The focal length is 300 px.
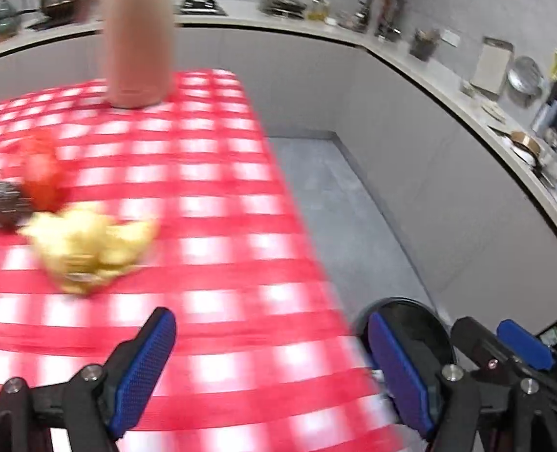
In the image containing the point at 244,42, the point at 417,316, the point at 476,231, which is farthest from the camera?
the point at 244,42

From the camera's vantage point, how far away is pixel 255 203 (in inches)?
12.47

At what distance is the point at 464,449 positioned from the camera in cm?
4.4

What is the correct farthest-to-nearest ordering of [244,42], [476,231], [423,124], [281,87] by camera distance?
[281,87]
[244,42]
[423,124]
[476,231]

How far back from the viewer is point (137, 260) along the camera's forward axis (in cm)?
23.6

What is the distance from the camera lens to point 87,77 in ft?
4.152

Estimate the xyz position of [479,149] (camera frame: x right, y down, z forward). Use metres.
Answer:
(0.829, -0.320, 0.996)

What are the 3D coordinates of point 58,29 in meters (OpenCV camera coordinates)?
(-1.185, -1.093, 1.022)

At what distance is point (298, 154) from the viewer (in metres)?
1.958

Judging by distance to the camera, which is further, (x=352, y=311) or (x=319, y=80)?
(x=319, y=80)

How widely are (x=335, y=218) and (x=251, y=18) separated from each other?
49.30 inches

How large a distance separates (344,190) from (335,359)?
1.668 meters

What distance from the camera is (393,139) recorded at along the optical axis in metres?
1.517

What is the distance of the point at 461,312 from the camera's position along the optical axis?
116.0cm

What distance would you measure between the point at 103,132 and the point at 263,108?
63.25 inches

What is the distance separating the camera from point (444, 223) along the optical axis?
1245mm

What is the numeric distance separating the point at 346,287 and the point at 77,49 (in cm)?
186.8

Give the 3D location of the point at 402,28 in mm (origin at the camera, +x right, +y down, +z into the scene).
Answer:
(1010, -1594, 1860)

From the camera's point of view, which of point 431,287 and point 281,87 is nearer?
point 431,287

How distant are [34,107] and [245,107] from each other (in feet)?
1.309

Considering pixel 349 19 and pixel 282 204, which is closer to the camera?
pixel 282 204

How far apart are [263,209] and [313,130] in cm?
189.2

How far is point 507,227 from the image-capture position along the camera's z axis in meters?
0.910
